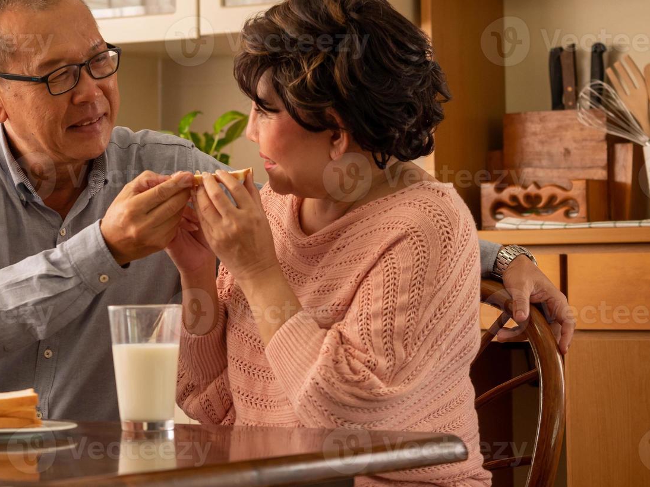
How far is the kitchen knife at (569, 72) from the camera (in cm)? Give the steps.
Edges: (568, 44), (571, 108)
True size parallel to the image plane ≈ 16.9 cm
Size in the image = √((571 − 568)² + (108 − 44)²) = 64 px
Focal length ≈ 1060 px
Depth = focal length × true size / size in the image = 1060 × 16.9 / 64 = 279.9 cm
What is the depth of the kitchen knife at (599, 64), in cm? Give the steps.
Edges: (599, 42), (597, 81)
True size parallel to the image plane ≈ 10.3 cm
Size in the image = √((599 − 597)² + (81 − 42)²) = 39 px
Depth = focal length × true size / size in the image = 1060 × 10.3 / 39 = 279.9 cm
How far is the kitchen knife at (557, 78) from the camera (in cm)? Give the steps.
Edges: (555, 47), (557, 110)
True size parallel to the image plane ≈ 16.8 cm
Size in the image = √((557 − 555)² + (110 − 47)²) = 63 px
Depth = focal length × true size / size in the image = 1060 × 16.8 / 63 = 282.7 cm
